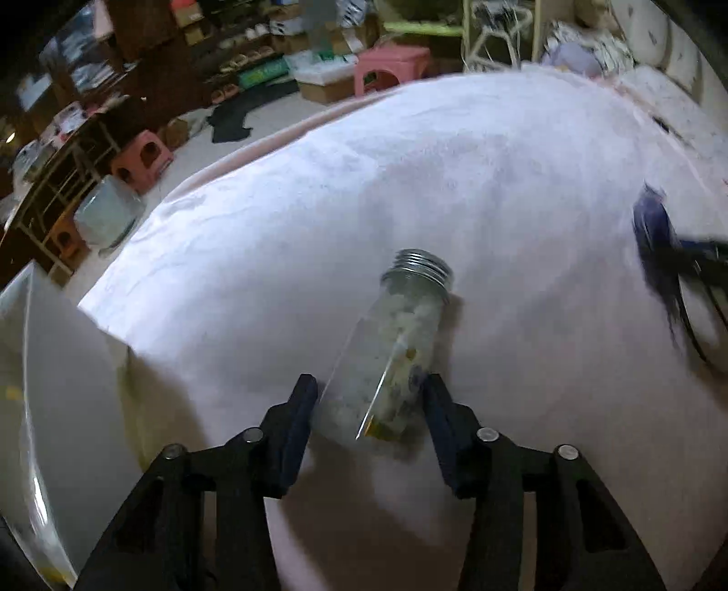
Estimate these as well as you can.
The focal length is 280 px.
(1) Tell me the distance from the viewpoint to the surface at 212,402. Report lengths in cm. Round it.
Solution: Approx. 12 centimeters
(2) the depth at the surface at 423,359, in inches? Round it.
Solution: Approx. 4 inches
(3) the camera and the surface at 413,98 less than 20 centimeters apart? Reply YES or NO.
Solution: NO
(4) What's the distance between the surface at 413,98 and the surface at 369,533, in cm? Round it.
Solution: Approx. 36 centimeters
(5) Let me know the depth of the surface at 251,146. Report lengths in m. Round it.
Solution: Approx. 0.22 meters
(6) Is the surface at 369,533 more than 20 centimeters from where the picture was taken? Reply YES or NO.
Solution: NO
